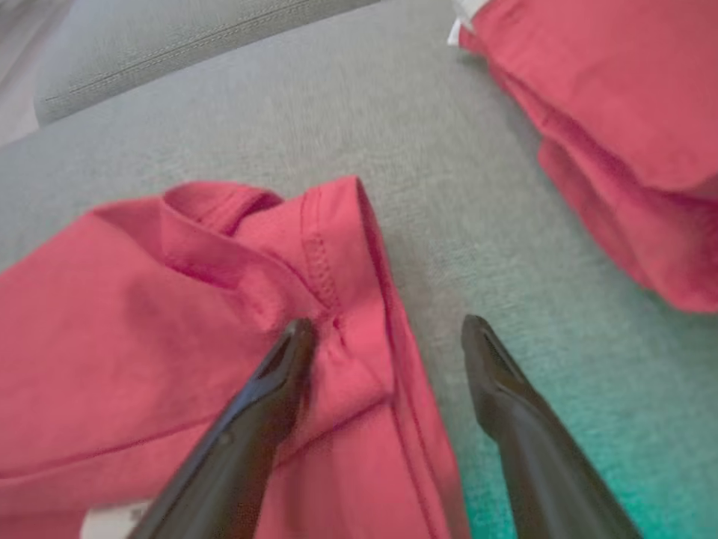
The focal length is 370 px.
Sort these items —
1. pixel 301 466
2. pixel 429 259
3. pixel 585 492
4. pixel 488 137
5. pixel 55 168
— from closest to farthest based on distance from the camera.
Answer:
1. pixel 585 492
2. pixel 301 466
3. pixel 429 259
4. pixel 488 137
5. pixel 55 168

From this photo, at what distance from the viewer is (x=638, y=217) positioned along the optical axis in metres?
0.081

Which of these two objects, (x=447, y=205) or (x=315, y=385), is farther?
(x=447, y=205)

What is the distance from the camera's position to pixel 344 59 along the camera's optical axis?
0.195 metres

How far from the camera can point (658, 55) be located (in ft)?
0.306

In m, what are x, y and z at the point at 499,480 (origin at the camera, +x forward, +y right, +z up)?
(0.079, 0.032, -0.049)

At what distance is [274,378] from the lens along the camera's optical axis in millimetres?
83

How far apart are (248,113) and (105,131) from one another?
0.096 metres

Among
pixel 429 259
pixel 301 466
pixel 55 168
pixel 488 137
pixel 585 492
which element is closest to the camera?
pixel 585 492

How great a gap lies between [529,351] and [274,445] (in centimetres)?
6.7

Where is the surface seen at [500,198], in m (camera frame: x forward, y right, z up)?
(0.120, 0.046, 0.023)

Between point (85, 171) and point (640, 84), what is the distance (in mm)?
232

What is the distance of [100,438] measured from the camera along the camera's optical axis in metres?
0.086

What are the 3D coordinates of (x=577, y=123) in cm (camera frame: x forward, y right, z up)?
(9.9, 5.9, 4.0)

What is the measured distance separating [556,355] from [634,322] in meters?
0.023

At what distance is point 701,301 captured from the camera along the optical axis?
70mm

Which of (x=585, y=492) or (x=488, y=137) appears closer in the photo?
(x=585, y=492)

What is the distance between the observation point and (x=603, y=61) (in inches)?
3.97

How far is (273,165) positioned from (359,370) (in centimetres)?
10.1

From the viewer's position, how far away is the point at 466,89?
155 mm

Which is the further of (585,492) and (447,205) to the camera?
(447,205)

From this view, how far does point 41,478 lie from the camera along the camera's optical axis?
0.085 metres
